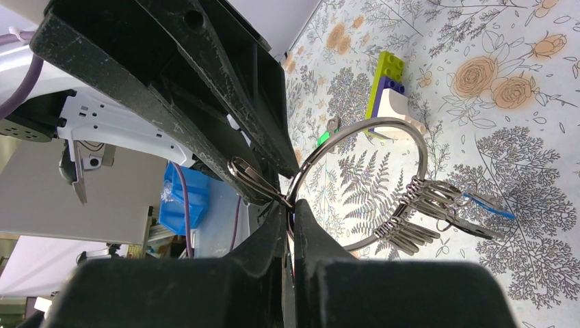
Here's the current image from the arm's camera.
(1) Camera distance of the point at 120,187?
Solution: About 90.5 inches.
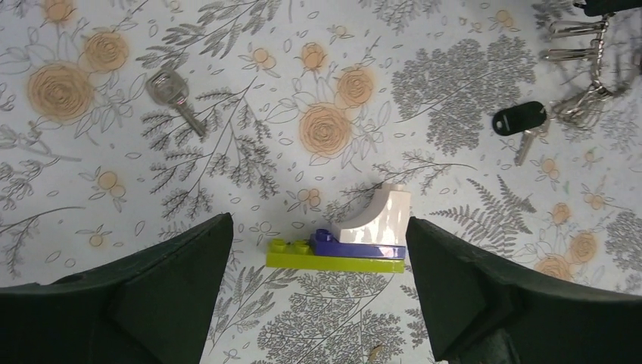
(2) Camera distance of the point at 566,212?
Solution: About 11.2 inches.
